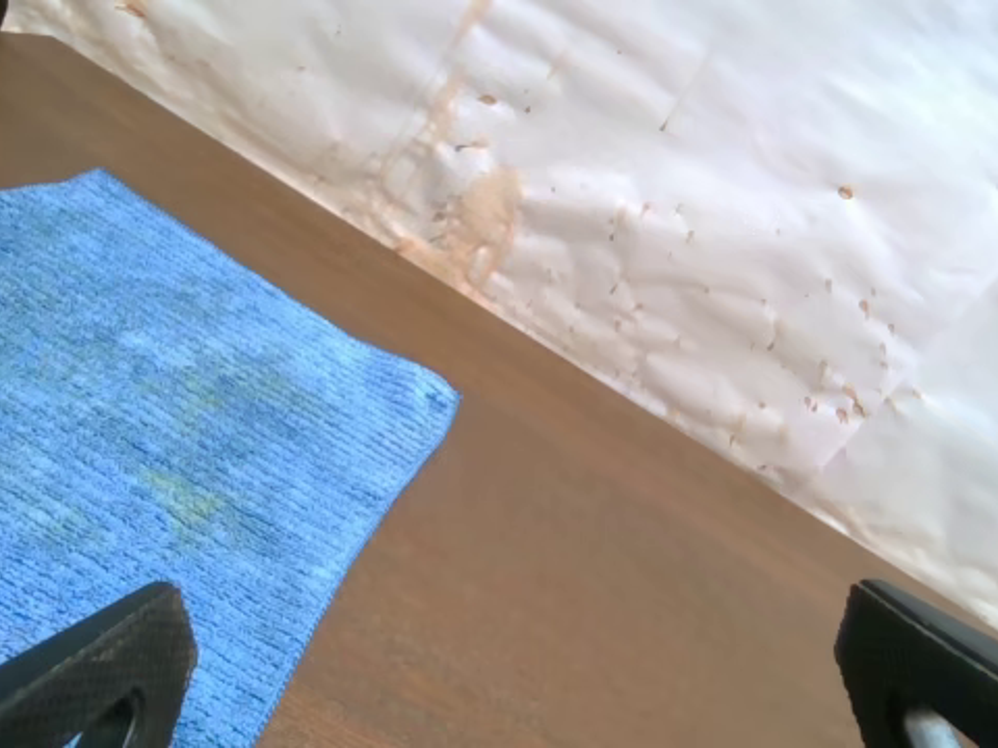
What's the distance to the blue cloth seen at (127, 429) from the camera position?
311 millimeters.

Should the jaws be shifted right to match up with the blue cloth seen at (127, 429)? Yes or no?
No.

